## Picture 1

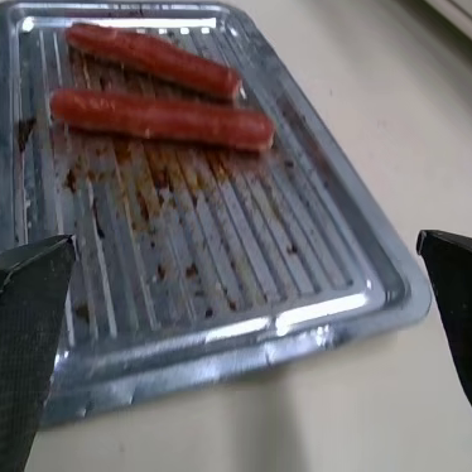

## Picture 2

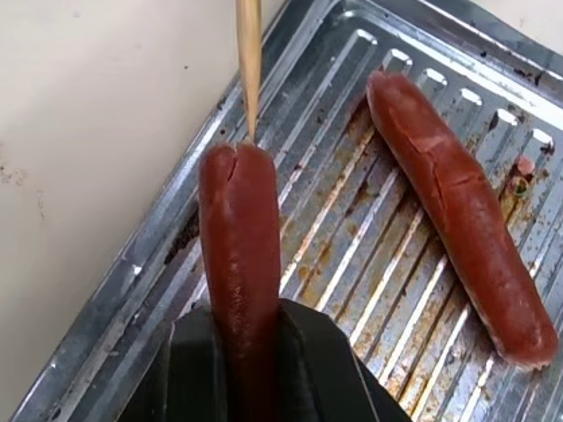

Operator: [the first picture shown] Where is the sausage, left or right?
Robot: left
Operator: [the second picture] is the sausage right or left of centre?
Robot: right
